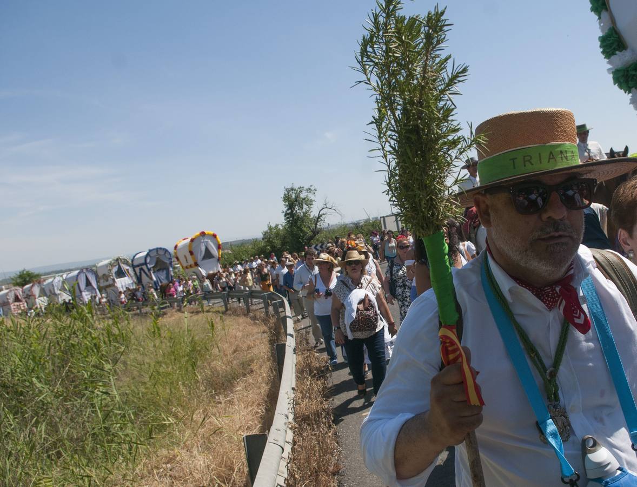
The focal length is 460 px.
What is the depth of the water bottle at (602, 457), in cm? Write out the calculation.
Edges: (591, 436), (591, 480)
True size ~ 13.6 cm
Apparent size = 480 - 436 = 44 px
Distance from the camera = focal length * true size / apparent size = 460 * 13.6 / 44 = 142.2 cm
